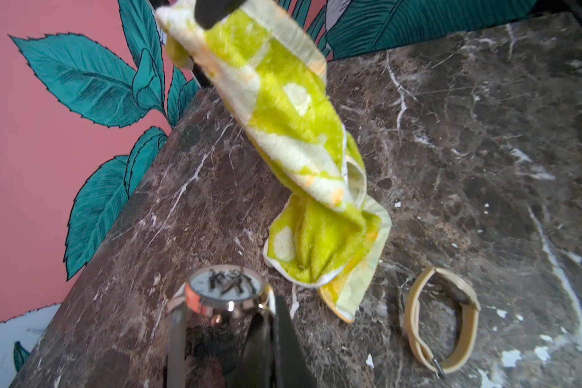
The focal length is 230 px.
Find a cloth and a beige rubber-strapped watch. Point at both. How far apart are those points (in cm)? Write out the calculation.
Cloth: pixel (262, 62), depth ~ 13.8 cm
Beige rubber-strapped watch: pixel (456, 287), depth ~ 18.1 cm
Offset across the image ~ 21.2 cm
Depth offset = 18.1 - 13.8 = 4.3 cm
Total distance = sqrt(offset across the image**2 + depth offset**2) = sqrt(21.2**2 + 4.3**2) = 21.6 cm
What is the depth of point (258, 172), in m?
0.375
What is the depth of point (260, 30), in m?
0.132
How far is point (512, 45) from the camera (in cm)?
33.2
